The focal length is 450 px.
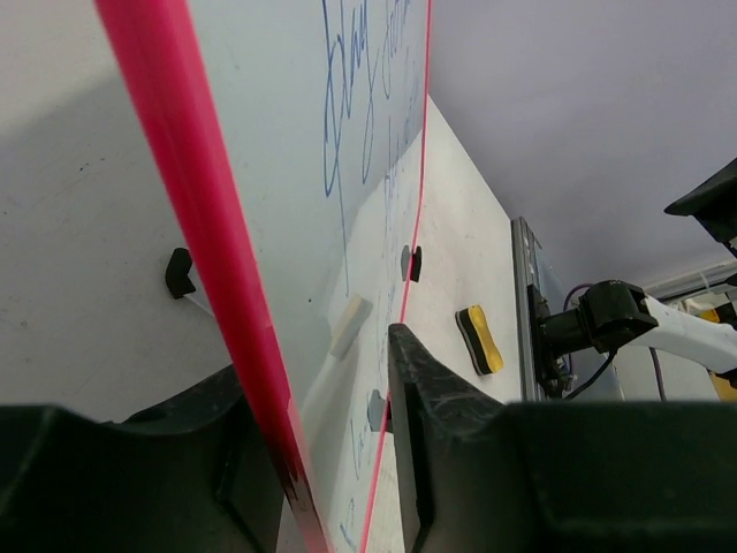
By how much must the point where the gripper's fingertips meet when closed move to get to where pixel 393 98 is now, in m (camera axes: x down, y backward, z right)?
(-0.096, -0.046, 0.020)

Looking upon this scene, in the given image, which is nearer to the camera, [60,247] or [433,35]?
[60,247]

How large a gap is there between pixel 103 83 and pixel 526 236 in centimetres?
79.0

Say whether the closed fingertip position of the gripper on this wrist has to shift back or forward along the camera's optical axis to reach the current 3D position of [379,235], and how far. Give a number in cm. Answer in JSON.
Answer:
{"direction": "forward", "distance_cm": 4.2}

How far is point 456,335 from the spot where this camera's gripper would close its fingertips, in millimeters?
331

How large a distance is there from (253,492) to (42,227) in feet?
0.529

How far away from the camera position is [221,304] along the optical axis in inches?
2.37

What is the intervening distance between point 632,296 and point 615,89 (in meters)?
0.340

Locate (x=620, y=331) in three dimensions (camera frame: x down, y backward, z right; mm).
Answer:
(68, -602, 349)

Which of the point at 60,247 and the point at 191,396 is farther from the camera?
the point at 60,247

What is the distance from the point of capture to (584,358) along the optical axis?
32.31 inches

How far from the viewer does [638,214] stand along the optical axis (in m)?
0.845

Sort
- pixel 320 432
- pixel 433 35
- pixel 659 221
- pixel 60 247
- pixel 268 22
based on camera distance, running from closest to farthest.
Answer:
pixel 268 22, pixel 320 432, pixel 60 247, pixel 433 35, pixel 659 221

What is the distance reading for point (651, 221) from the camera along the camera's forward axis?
33.43 inches

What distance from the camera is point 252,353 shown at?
67 millimetres

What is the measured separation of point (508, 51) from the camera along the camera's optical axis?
705mm

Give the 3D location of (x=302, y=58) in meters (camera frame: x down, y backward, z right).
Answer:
(-0.038, -0.077, -0.010)

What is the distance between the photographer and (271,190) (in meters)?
0.067

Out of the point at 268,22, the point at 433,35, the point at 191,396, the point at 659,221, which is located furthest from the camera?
the point at 659,221

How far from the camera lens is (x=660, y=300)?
91.6cm

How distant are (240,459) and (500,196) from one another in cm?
86.2

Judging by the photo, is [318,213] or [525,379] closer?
[318,213]

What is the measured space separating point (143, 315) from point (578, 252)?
0.902m

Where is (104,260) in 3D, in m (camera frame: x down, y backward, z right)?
(-0.009, -0.202, -0.115)

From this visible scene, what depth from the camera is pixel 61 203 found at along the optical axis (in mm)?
197

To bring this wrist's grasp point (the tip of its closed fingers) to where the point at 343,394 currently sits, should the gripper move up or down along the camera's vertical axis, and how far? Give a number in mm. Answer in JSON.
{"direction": "down", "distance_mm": 19}

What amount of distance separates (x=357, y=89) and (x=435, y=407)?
0.088m
